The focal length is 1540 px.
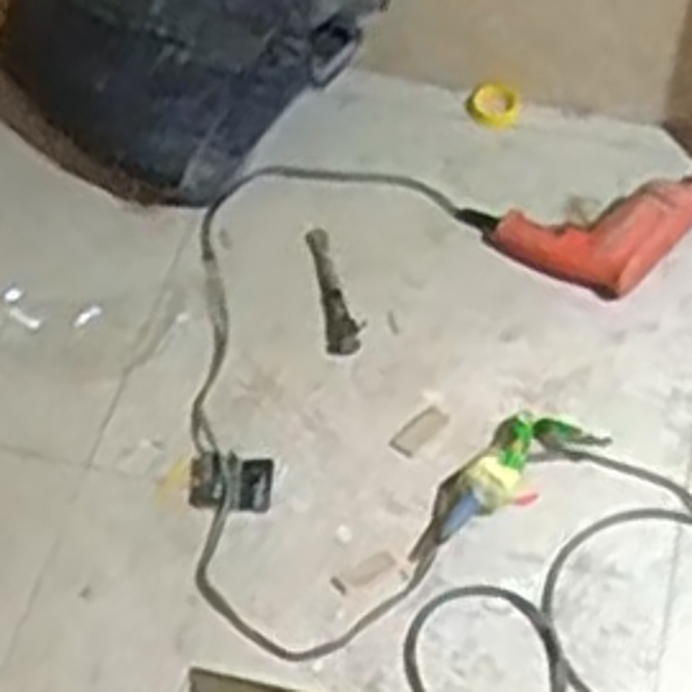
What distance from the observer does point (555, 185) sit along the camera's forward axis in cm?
191.0

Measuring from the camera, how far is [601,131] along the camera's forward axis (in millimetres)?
1875

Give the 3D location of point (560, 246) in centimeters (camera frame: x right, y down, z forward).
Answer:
(23.5, -10.8, 171.4)

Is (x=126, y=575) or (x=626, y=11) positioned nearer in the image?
(x=126, y=575)

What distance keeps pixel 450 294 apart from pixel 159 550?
43.2cm

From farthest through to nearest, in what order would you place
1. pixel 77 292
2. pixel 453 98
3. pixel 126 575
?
1. pixel 453 98
2. pixel 77 292
3. pixel 126 575

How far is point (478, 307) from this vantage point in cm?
167.8

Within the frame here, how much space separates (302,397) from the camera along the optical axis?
1.63m

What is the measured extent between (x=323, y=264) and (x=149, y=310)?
19.8 cm

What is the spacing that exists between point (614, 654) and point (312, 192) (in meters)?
0.67

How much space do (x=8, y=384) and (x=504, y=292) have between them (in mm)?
542

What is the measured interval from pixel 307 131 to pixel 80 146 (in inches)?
10.98

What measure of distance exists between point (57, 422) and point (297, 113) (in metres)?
0.54

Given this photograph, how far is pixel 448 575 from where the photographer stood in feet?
4.86

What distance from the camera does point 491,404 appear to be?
1.63 m

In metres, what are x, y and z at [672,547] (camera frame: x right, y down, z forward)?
(0.320, 0.197, 1.505)

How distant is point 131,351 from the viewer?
1.66 metres

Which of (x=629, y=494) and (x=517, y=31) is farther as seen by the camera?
(x=517, y=31)

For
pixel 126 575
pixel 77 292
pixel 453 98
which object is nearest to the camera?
pixel 126 575

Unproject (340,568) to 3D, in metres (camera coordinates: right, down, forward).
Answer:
(-0.005, 0.216, 1.489)

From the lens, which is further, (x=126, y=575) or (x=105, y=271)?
(x=105, y=271)

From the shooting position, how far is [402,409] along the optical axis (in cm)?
160.3

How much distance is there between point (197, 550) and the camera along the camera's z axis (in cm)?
150.4
